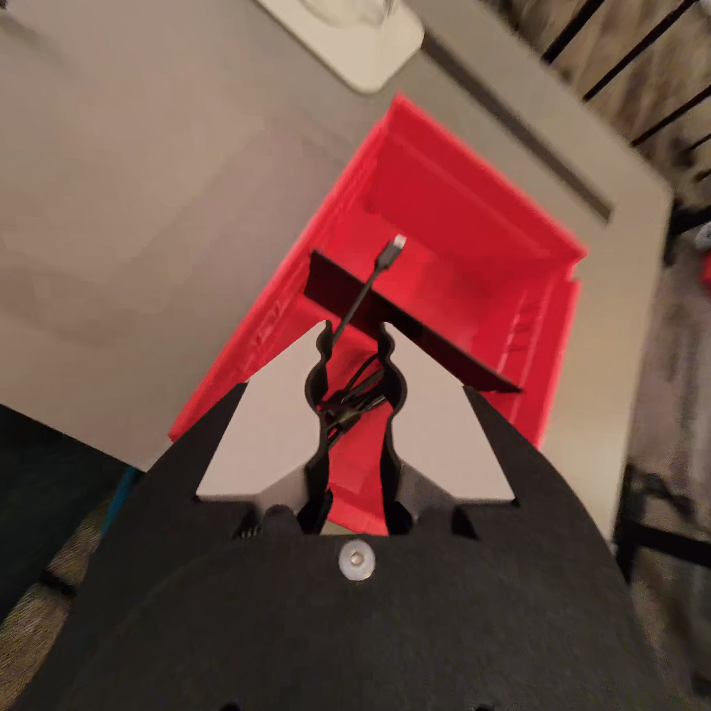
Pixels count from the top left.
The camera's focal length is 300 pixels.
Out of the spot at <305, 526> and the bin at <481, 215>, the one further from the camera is the bin at <481, 215>.
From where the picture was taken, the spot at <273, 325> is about 0.22 m away.
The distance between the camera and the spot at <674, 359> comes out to 1.64 m.
